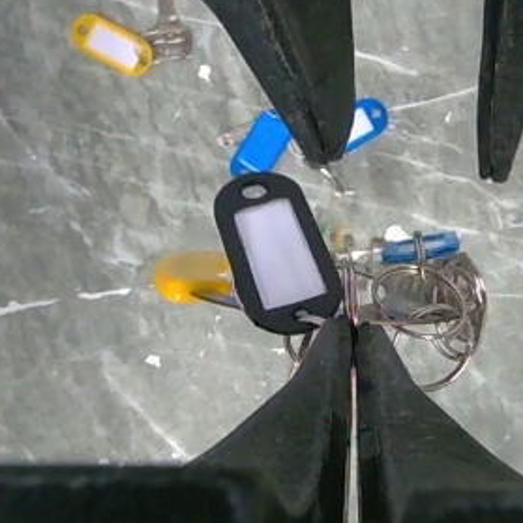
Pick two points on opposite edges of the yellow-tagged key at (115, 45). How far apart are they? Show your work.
True size ≈ 4.9 cm
Endpoints: (74, 25), (151, 63)
Size in pixels = √((151 - 74)² + (63 - 25)²) = 86 px
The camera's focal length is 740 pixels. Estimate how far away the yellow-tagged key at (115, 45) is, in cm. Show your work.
Distance = focal length · true size / size in pixels = 740 · 4.9 / 86 = 42.2 cm
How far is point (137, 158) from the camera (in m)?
0.42
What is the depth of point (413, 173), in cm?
42.5
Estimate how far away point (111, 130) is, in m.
0.42
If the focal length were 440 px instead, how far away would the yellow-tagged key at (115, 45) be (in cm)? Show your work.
Distance = focal length · true size / size in pixels = 440 · 4.9 / 86 = 25.1 cm
